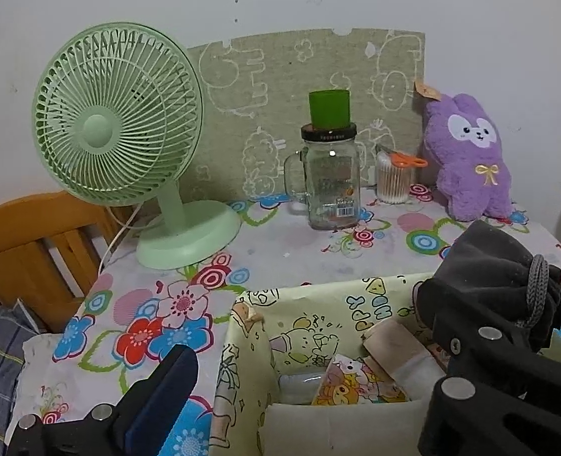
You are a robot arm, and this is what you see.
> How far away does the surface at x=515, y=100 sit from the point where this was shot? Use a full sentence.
Looking through the camera, the surface at x=515, y=100 is about 42.8 cm away.
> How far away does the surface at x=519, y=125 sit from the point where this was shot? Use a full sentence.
Looking through the camera, the surface at x=519, y=125 is about 45.1 cm away.
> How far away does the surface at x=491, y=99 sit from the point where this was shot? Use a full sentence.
Looking through the camera, the surface at x=491, y=99 is about 43.5 cm away.
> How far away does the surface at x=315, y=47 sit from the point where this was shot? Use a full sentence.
Looking through the camera, the surface at x=315, y=47 is about 42.3 cm away.
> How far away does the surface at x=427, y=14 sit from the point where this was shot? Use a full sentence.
Looking through the camera, the surface at x=427, y=14 is about 37.5 cm away.
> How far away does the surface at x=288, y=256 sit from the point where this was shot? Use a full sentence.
Looking through the camera, the surface at x=288, y=256 is about 38.5 cm away.
